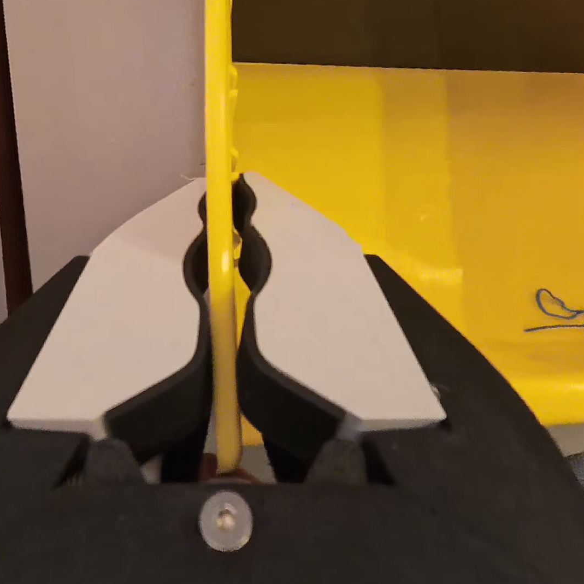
Q: distance between the spot at <110, 403> and the black divider seen at <471, 9>?

The distance is about 185 millimeters.

Depth-wise, the spot at <317, 237> or the large yellow bin seen at <499, 201>: which comes first?

the spot at <317, 237>

Find the distance between the black divider seen at <471, 9> and the camera.

The camera is 163 millimeters from the black divider seen at <471, 9>.

The large yellow bin seen at <499, 201> and the spot at <431, 574>: distance?

Somewhere around 197 millimeters.

The spot at <114, 102> is how far from the camera?

180 millimeters.

The spot at <316, 152> or the spot at <147, 340>: which one is nearer the camera?

The spot at <147, 340> is the nearer one.

The spot at <431, 574> and the spot at <212, 45>: which of them is farther from the lens?

My answer is the spot at <212, 45>.

Quick one: depth of the spot at <110, 403>?

Somewhere near 66 millimeters.

